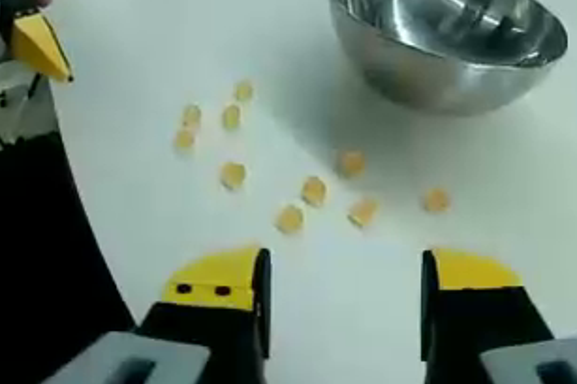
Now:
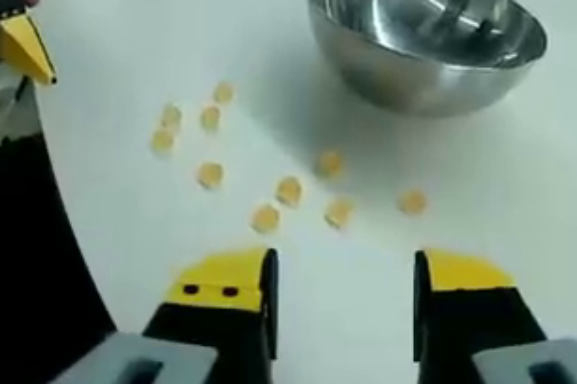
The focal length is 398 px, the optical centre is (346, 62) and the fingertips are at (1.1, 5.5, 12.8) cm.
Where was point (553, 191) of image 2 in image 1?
[571, 189]
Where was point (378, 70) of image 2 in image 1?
[400, 69]
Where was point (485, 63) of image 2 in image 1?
[507, 61]
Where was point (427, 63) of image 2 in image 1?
[449, 61]
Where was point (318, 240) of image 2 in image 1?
[341, 239]
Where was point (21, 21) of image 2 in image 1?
[36, 20]
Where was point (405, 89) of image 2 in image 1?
[426, 87]
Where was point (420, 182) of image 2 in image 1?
[444, 181]
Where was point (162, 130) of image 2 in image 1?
[183, 130]
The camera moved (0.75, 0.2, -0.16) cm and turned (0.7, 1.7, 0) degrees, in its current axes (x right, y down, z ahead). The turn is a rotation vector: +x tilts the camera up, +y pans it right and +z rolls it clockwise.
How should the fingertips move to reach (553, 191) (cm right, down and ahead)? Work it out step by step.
Match in image 1: (571, 189)
Lens distortion: too large to triangulate
Depth ≈ 26.6 cm
Right of the camera ≈ 16.0 cm
Down from the camera ≈ 10.0 cm
From the fingertips = (right, down, depth) - fingertips = (16.0, 10.0, 26.6) - (1.1, 5.5, 12.8) = (14.9, 4.5, 13.8) cm
Between the fingers? no
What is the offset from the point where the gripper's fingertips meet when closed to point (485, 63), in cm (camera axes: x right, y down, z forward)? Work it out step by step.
Match in image 1: (507, 61)
Lens distortion: small
Corrected for the turn = (507, 61) rotated by (-0.7, -1.7, 0) degrees = (493, 66)
Shift in x = 493 - 485 = 8 px, too small to triangulate
Depth ≈ 32.0 cm
Right of the camera ≈ 11.7 cm
Down from the camera ≈ 0.1 cm
From the fingertips = (right, down, depth) - fingertips = (11.7, 0.1, 32.0) - (1.1, 5.5, 12.8) = (10.6, -5.4, 19.2) cm
Between the fingers? no
